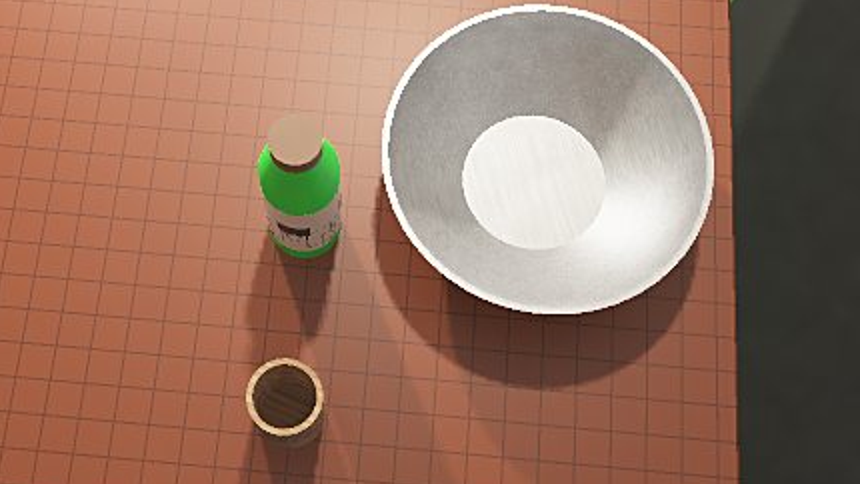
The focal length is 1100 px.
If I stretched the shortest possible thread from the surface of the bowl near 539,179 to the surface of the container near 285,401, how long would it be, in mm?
97 millimeters
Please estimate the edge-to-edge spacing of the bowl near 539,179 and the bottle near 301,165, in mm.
28 millimeters
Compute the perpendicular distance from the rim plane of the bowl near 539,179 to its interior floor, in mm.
52 millimeters
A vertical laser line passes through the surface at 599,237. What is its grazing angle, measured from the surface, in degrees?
56 deg
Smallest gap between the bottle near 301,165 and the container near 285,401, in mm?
80 millimeters
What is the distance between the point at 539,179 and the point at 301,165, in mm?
215 millimeters
